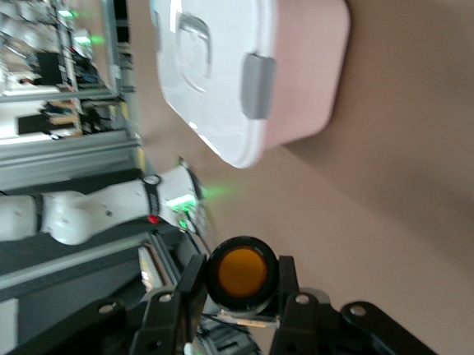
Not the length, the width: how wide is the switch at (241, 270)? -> I'd put it at 1.3 in.
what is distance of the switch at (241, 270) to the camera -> Around 5.6 in.
